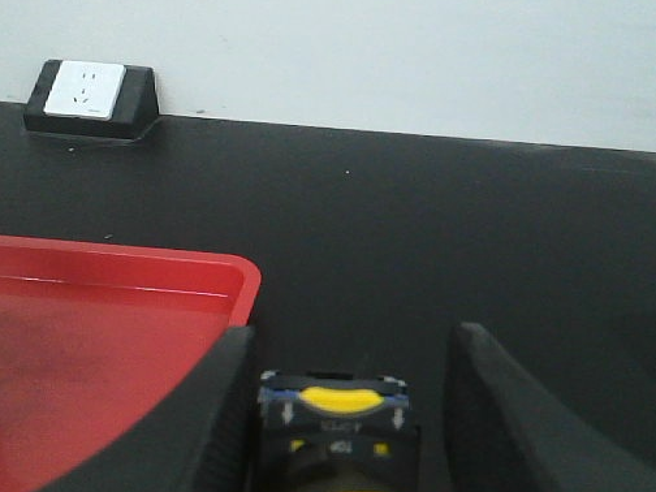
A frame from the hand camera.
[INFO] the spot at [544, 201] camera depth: 29.2 in
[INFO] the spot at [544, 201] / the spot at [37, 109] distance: 25.6 in
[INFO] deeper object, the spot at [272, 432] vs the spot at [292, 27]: the spot at [292, 27]
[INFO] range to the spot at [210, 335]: 21.3 in
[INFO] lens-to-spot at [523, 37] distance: 31.3 in
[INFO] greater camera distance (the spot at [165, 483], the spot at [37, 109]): the spot at [37, 109]
